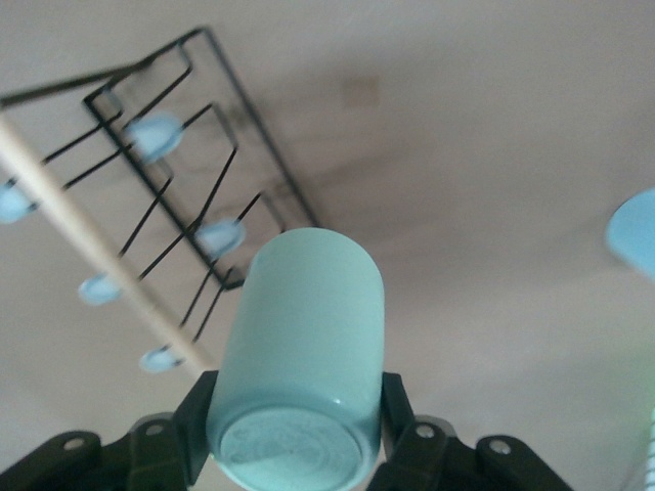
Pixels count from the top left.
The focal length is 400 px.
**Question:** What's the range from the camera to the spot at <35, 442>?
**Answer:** Approximately 63.9 centimeters.

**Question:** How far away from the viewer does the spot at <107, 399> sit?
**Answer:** 56.6 centimeters or so.

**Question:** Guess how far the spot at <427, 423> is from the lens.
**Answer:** 11.4 centimeters from the camera.

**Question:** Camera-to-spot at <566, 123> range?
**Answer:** The depth is 33.1 centimeters.

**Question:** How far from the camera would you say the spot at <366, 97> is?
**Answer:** Looks like 33.1 centimeters.

